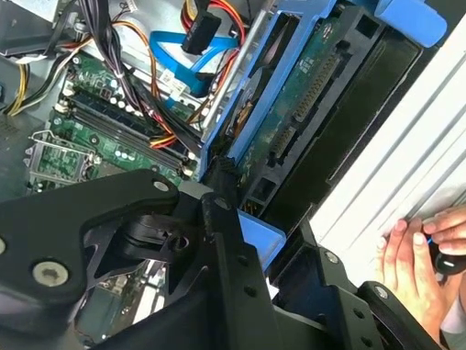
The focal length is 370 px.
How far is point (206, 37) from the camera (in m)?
0.21
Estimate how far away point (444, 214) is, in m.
0.44
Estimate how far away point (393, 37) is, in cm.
9.9
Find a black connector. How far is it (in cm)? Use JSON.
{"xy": [205, 26], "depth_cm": 20.3}
